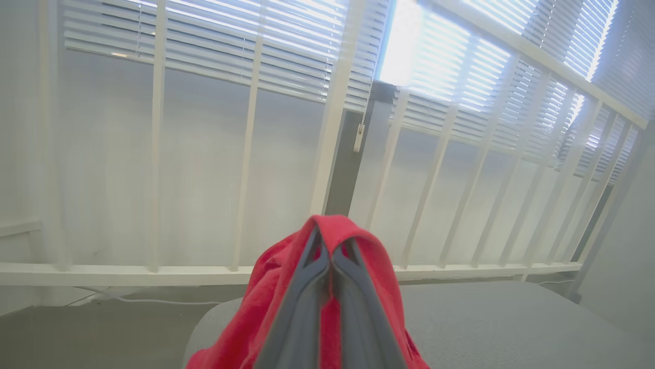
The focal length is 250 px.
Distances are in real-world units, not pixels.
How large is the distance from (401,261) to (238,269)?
577 millimetres

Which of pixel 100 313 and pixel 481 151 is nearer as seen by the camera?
pixel 100 313

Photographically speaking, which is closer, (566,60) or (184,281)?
(184,281)

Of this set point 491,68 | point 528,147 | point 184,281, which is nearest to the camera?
point 184,281

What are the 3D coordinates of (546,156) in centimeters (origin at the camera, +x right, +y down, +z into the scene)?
(91.4, -11.6, 100.2)

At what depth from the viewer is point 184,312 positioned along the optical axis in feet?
2.444

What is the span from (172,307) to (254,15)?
33.61 inches

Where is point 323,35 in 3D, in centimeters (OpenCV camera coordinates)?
(-0.5, -38.2, 63.7)

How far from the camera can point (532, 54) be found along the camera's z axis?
2.658 ft

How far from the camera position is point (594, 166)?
3.652ft

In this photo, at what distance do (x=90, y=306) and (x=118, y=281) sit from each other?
22.2 cm

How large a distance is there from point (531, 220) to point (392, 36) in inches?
40.23

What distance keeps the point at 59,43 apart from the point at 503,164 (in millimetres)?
1370

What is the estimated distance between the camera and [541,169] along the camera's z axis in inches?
40.06

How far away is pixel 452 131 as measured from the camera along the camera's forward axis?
0.861 meters

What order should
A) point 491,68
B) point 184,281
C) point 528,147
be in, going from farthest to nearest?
1. point 528,147
2. point 491,68
3. point 184,281

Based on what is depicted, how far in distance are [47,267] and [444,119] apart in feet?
3.811

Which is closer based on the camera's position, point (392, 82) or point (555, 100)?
point (392, 82)

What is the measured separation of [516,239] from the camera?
1.105 meters

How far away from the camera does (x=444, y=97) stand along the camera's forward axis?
794 millimetres

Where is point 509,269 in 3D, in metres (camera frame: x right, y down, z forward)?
(0.825, 0.382, 1.095)

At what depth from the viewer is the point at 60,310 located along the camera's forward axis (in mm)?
662

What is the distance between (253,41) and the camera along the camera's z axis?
1.940 feet
